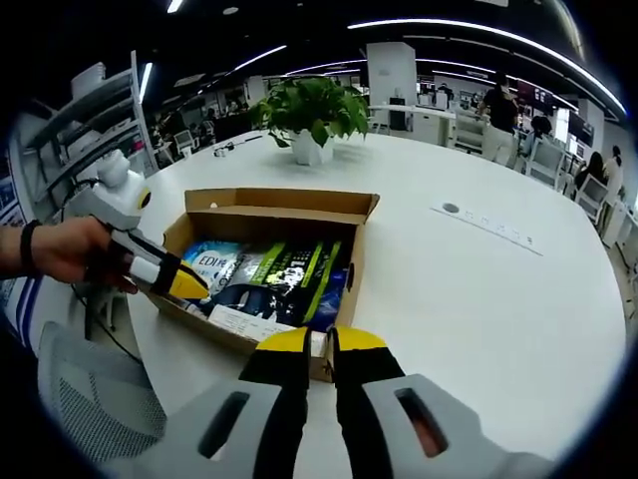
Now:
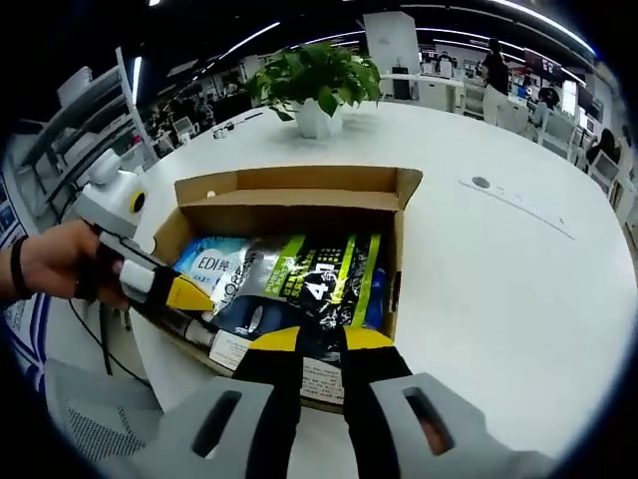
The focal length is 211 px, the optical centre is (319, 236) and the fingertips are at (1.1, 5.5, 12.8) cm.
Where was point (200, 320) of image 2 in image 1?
[198, 304]
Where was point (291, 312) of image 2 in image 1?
[270, 294]
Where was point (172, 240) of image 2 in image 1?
[177, 242]
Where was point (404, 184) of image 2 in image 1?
[371, 206]
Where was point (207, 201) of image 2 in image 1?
[211, 210]
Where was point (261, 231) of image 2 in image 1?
[253, 237]
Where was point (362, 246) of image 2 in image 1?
[327, 249]
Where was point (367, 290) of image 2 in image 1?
[326, 279]
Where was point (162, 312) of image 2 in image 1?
[165, 295]
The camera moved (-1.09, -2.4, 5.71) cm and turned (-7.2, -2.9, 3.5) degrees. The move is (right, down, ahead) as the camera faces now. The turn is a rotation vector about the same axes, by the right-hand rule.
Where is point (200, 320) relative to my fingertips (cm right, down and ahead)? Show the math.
In image 1: (198, 304)
Lens distortion: large, but it has little effect on this depth
Corrected for the turn = (198, 304) rotated by (7.2, 2.9, -3.5) degrees = (219, 281)
Parallax in y = 281 - 320 = -39 px
Pixels from centre = 281 - 236 = 45 px
Depth = (focal length × move down - pixels from centre × move ahead) / parallax = (211 × (-2.4) - 45 × 5.71) / (-39) = (-506.4 - 256.95) / (-39) = -763.35 / (-39) = 19.6 cm
Right of the camera ≈ -13.4 cm
Down from the camera ≈ 9.6 cm
Offset = (right, down, depth) - fingertips = (-13.4, 9.6, 19.6) - (1.1, 5.5, 12.8) = (-14.5, 4.1, 6.8) cm
Between the fingers? no
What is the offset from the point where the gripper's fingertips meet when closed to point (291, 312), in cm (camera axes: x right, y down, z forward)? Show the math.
In image 1: (270, 294)
Lens distortion: small
Corrected for the turn = (270, 294) rotated by (7.2, 2.9, -3.5) degrees = (285, 268)
Parallax in y = 268 - 312 = -44 px
Pixels from centre = 268 - 236 = 32 px
Depth = (focal length × move down - pixels from centre × move ahead) / parallax = (211 × (-2.4) - 32 × 5.71) / (-44) = (-506.4 - 182.72) / (-44) = -689.12 / (-44) = 15.7 cm
Right of the camera ≈ -2.2 cm
Down from the camera ≈ 6.0 cm
Offset = (right, down, depth) - fingertips = (-2.2, 6.0, 15.7) - (1.1, 5.5, 12.8) = (-3.3, 0.5, 2.9) cm
Between the fingers? no
